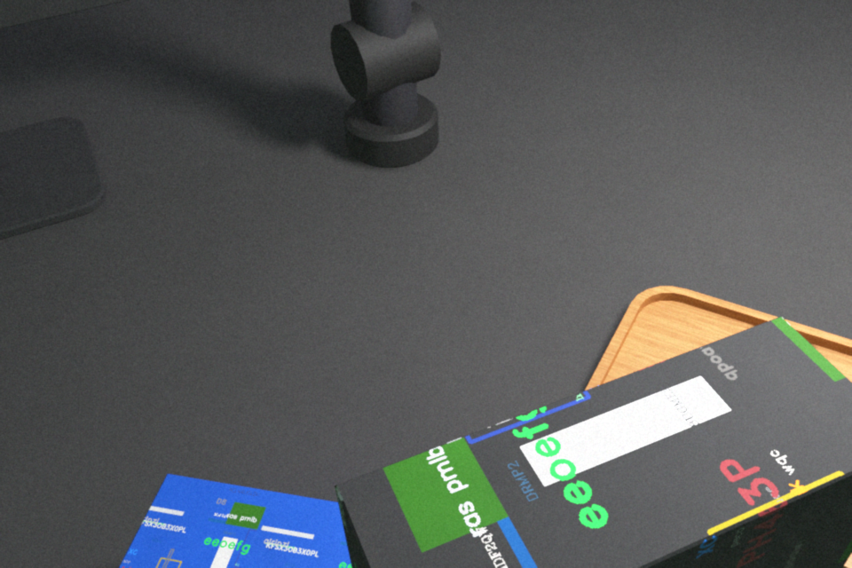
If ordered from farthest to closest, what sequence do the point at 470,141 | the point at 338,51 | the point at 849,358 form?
the point at 470,141 > the point at 338,51 > the point at 849,358

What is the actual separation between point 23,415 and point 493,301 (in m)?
0.340

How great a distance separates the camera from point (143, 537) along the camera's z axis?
1.319ft

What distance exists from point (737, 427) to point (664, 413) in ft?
0.074

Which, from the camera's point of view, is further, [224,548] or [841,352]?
[841,352]

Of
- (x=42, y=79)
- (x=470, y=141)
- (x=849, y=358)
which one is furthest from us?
(x=42, y=79)

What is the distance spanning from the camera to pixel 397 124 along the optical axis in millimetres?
740

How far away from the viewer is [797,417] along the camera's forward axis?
26.2cm

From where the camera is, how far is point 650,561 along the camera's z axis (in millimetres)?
228

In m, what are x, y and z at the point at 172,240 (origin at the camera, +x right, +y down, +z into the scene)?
(-0.214, -0.037, 0.690)

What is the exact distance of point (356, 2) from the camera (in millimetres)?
671

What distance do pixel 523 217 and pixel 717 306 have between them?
178 millimetres

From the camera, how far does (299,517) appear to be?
406 millimetres

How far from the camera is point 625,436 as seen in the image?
0.852ft

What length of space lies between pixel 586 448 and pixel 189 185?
0.575m

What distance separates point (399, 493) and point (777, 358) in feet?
0.451

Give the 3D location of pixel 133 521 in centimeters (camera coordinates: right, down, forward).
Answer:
(-17.7, 14.3, 49.4)

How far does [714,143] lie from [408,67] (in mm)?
295

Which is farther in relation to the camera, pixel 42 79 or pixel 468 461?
pixel 42 79

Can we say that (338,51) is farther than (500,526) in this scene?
Yes

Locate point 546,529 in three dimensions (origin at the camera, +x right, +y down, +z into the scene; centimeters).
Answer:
(3.5, 7.1, 23.7)

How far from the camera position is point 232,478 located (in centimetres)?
51.3

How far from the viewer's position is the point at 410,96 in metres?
0.730
